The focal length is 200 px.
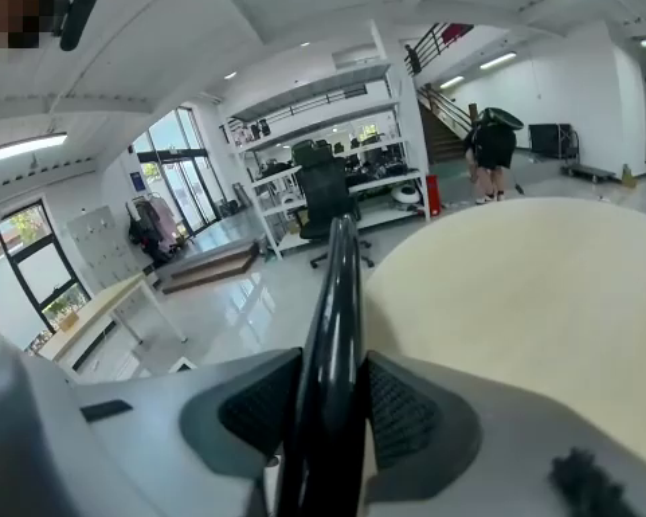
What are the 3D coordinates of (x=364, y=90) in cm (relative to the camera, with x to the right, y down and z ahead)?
(150.2, -641.0, 628.0)

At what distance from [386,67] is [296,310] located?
2693mm

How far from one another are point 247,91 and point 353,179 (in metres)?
7.658

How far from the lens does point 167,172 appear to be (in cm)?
486.0

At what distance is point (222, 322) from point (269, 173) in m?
1.730

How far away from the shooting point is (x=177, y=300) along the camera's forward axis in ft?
8.790

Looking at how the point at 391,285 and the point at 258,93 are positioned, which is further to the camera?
the point at 258,93

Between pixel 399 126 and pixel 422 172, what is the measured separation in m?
0.749

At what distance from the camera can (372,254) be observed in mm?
2003

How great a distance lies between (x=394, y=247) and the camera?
1.980 m

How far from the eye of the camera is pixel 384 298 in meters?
0.374

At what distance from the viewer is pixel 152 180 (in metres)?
4.378

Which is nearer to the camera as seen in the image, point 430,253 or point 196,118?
point 430,253

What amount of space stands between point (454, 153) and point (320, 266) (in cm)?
464.8

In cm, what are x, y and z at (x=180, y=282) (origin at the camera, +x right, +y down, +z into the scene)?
(-234.4, 40.2, 298.4)

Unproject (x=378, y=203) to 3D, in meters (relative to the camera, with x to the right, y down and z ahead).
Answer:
(0.764, -0.769, 2.698)

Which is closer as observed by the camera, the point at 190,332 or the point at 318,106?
the point at 190,332

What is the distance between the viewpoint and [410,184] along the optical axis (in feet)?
7.878

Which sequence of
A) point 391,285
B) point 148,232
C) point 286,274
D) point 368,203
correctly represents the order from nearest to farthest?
point 391,285 < point 286,274 < point 368,203 < point 148,232

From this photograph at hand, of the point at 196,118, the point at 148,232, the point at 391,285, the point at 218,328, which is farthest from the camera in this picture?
the point at 196,118

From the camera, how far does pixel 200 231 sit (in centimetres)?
586.7

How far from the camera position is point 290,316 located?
1626 mm

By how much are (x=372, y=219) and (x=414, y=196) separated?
570 millimetres
